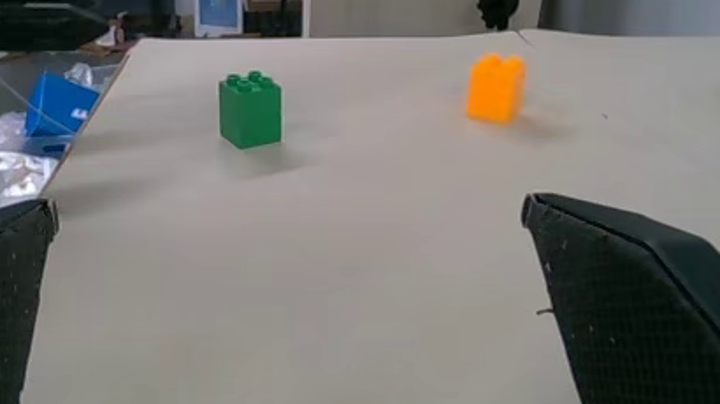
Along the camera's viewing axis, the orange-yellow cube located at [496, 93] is 52.0 cm out.
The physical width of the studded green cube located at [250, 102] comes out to 4.3 cm.
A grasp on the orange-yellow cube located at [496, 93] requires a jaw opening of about 3.8 cm.
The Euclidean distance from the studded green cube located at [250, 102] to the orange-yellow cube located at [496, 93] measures 19.3 cm.
